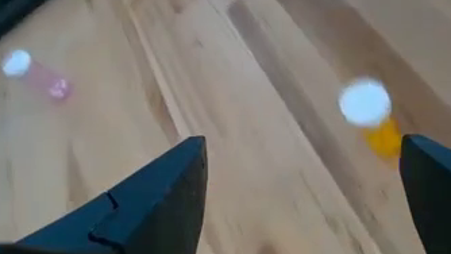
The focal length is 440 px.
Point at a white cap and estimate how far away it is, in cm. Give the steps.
Location: (363, 99)
Edge pixels: (339, 102), (390, 102)
Apparent size = 390 - 339 = 51 px
True size ≈ 2.7 cm
Distance from the camera = focal length · true size / apparent size = 440 · 2.7 / 51 = 23.3 cm
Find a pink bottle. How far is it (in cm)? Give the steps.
Location: (22, 68)
Edge pixels: (6, 57), (69, 91)
Apparent size = √((69 - 6)² + (91 - 57)²) = 72 px
True size ≈ 6.6 cm
Distance from the camera = focal length · true size / apparent size = 440 · 6.6 / 72 = 40.3 cm
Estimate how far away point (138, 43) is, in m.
0.44
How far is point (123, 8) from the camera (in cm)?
47.7
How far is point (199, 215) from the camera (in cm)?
9.6
